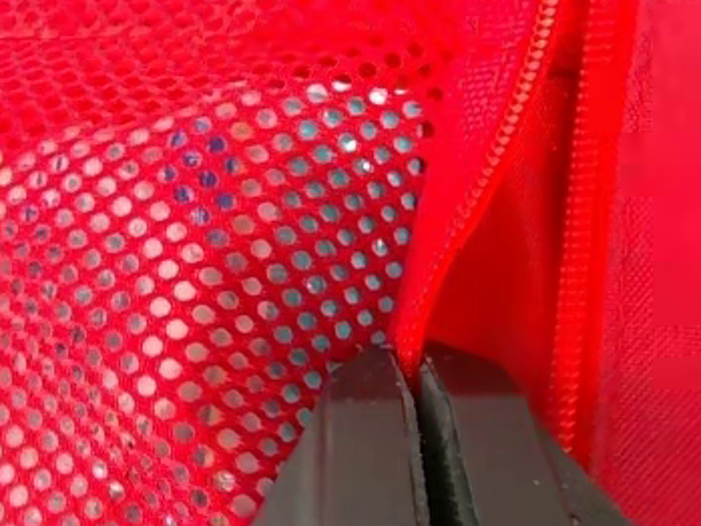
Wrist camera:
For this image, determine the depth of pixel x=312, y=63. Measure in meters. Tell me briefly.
The depth of pixel x=312, y=63 is 0.113 meters.

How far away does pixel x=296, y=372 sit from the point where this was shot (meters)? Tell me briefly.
From the viewpoint of this photo, pixel x=296, y=372 is 0.101 meters away.

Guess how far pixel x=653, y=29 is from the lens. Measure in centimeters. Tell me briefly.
The distance from the camera to pixel x=653, y=29 is 10.8 centimeters.

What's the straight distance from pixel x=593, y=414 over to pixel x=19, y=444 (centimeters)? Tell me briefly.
Going straight from pixel x=593, y=414 to pixel x=19, y=444 covers 7.4 centimeters.

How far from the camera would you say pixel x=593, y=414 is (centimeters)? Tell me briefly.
Pixel x=593, y=414 sits 9.4 centimeters from the camera.

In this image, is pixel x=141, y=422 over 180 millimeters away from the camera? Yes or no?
No

